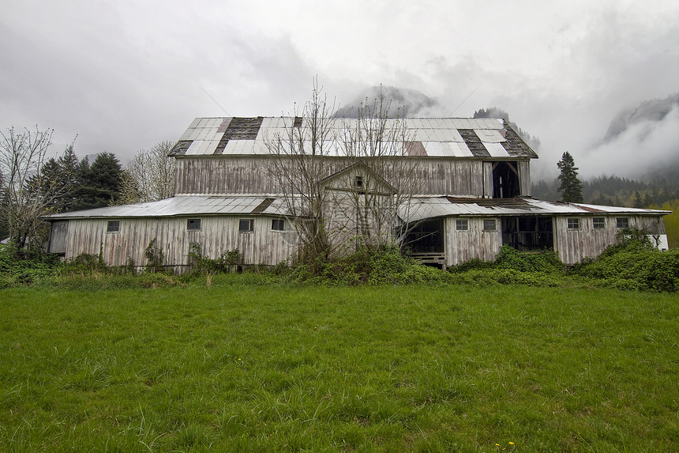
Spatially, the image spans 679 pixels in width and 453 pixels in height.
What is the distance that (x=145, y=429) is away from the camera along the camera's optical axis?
368 centimetres

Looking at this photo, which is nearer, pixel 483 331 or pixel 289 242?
pixel 483 331

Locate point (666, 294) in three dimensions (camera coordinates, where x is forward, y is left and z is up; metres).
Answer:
(11.72, -10.87, -2.26)

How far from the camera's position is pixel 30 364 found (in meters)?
5.54

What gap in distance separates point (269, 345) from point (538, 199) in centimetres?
2324

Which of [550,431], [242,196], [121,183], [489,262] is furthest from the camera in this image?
[121,183]

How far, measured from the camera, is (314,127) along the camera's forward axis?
1753 cm

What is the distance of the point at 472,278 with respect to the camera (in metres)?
14.4

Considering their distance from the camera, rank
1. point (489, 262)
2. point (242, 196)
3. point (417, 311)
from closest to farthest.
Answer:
point (417, 311), point (489, 262), point (242, 196)

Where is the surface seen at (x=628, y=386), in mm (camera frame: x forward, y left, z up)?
(4723, -3874, -2146)

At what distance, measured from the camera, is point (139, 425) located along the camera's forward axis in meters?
3.78

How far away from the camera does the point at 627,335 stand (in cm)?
685

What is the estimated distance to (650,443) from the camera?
11.3 feet

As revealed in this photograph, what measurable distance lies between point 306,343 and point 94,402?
10.9 ft

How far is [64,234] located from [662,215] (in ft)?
110

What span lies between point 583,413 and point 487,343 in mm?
2398

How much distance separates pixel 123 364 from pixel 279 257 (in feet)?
44.4

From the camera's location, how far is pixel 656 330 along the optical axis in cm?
701

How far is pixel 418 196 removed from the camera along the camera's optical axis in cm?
2469

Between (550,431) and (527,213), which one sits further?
(527,213)

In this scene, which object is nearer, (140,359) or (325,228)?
(140,359)

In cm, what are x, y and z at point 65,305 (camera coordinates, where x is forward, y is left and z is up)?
(1041, 810, -233)

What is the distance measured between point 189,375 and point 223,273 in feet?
43.1
